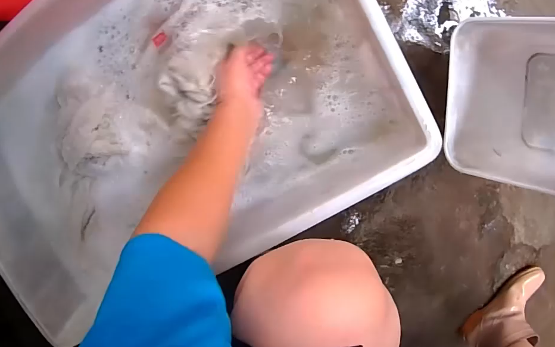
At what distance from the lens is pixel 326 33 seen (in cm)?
48.9

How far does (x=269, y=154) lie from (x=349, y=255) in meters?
0.250

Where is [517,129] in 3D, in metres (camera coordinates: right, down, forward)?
(0.424, -0.078, 0.552)

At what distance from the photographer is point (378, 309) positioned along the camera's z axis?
30.1 cm

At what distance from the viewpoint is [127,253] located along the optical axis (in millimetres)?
323

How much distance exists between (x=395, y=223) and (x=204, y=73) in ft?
1.349

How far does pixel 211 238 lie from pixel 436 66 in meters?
0.450

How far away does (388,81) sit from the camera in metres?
0.426

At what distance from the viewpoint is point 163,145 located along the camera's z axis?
0.548 metres

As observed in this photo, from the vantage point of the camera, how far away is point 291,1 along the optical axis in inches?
18.87

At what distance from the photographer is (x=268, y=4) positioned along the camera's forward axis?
47.4cm

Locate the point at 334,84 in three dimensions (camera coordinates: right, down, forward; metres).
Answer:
(0.078, -0.126, 0.506)

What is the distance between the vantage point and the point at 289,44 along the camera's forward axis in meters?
0.510

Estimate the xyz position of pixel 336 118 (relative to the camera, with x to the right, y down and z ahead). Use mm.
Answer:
(84, -79, 518)

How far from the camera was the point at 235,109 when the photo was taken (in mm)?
462
